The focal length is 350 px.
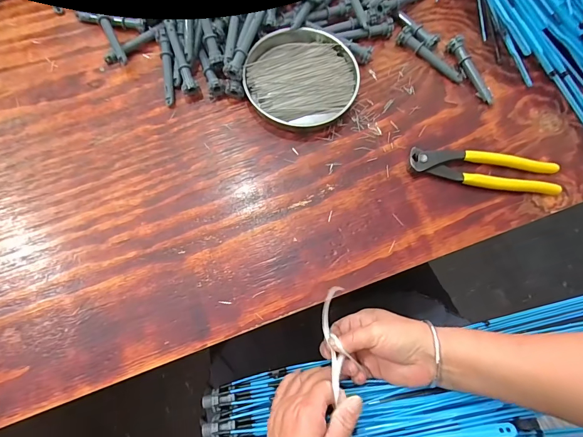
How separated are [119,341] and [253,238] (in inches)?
6.26

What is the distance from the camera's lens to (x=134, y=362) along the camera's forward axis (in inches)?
12.77

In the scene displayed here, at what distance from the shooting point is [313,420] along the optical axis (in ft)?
0.993

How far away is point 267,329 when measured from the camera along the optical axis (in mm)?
480

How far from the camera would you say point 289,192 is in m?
0.385

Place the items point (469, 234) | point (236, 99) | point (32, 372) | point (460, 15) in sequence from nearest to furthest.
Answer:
point (32, 372), point (469, 234), point (236, 99), point (460, 15)

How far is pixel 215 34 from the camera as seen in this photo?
40.8 centimetres

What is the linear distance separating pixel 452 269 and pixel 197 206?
3.310 feet

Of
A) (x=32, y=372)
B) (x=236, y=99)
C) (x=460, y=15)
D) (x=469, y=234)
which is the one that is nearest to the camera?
(x=32, y=372)

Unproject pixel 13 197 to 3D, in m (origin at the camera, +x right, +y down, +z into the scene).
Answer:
(-0.296, -0.022, 0.371)

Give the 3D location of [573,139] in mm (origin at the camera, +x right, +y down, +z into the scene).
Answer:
(336, -94, 416)

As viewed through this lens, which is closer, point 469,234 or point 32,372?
point 32,372

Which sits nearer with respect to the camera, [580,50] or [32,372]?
[32,372]

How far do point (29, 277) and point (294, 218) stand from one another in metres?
0.272

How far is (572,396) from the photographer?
27.4 cm

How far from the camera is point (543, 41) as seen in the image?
42.4 centimetres

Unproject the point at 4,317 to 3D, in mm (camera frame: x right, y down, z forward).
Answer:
(-271, 94, 329)

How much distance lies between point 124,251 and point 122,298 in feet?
0.156

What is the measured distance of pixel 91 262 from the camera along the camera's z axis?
1.153 feet

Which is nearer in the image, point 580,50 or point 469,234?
point 469,234

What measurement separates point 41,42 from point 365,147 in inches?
16.50

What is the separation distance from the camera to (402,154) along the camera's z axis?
0.404 m

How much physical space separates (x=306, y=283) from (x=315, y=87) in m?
0.228
